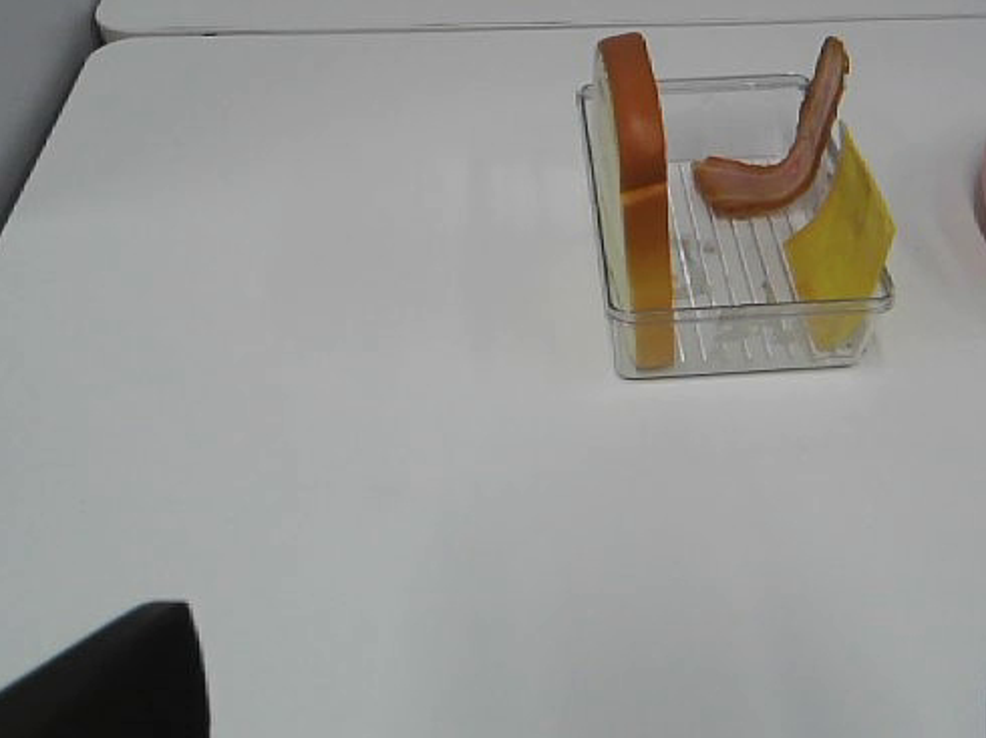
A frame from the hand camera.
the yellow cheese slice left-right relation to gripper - right
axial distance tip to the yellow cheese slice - 39 cm
